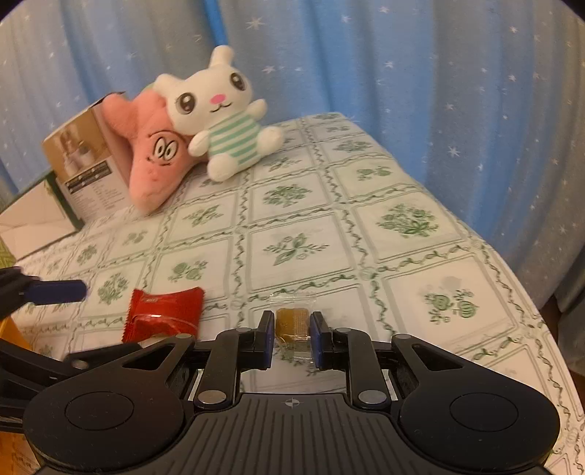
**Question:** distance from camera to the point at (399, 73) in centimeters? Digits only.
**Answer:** 45.2

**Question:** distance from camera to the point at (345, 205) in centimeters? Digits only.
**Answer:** 25.9

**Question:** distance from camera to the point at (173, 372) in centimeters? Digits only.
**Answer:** 6.6

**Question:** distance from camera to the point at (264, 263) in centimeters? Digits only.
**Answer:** 22.8

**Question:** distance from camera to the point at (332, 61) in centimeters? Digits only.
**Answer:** 44.8

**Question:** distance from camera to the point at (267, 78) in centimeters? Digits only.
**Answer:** 44.7

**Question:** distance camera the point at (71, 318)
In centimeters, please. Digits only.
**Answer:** 23.1

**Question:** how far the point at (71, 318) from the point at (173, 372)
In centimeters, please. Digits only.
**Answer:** 27.7

